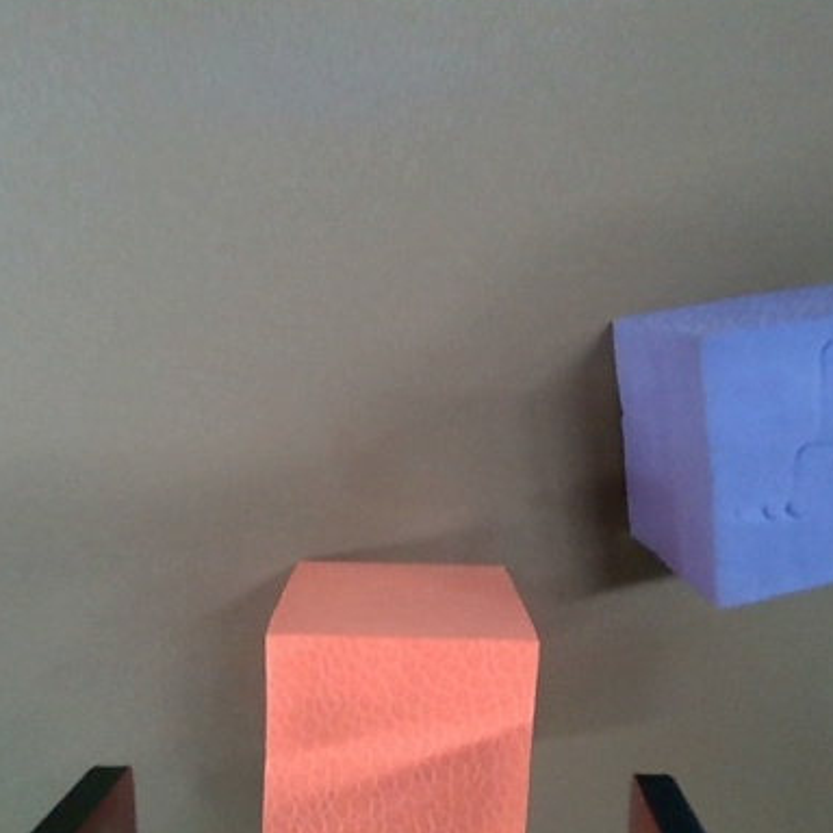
Spatially speaking, is the purple block seen at (x=792, y=421) on the right-hand side of the gripper?
[A] Yes
[B] No
Answer:
[A] Yes
Direction in the image for moving the orange block seen at (x=402, y=667) to the purple block seen at (x=792, y=421)? Select up or down.
[A] up
[B] down
Answer:
[A] up
Seen from the wrist camera, is moving the purple block seen at (x=792, y=421) toward the orange block seen at (x=402, y=667) a move to the right or to the left?
[A] left
[B] right
Answer:
[A] left
